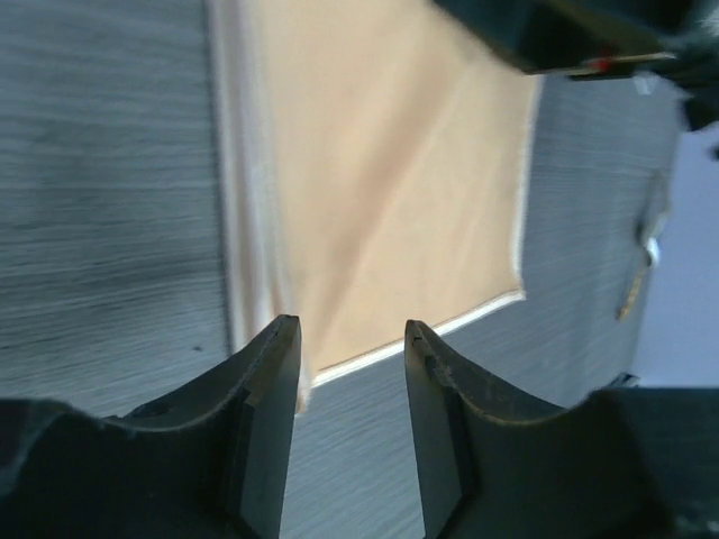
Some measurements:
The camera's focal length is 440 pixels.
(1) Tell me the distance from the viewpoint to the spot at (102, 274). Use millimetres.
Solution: In this image, the depth of the spot at (102, 274) is roughly 145 millimetres.
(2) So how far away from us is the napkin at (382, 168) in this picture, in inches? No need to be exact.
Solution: From where the picture was taken, the napkin at (382, 168) is about 9 inches away.
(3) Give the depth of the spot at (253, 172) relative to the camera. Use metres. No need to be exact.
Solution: The depth of the spot at (253, 172) is 0.18 metres.
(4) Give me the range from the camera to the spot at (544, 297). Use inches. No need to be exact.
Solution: The spot at (544, 297) appears at a camera distance of 16 inches.
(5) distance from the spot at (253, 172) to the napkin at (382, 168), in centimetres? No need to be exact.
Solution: From the spot at (253, 172) to the napkin at (382, 168) it is 7 centimetres.
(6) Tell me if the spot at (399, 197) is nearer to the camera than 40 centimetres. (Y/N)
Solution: Y.
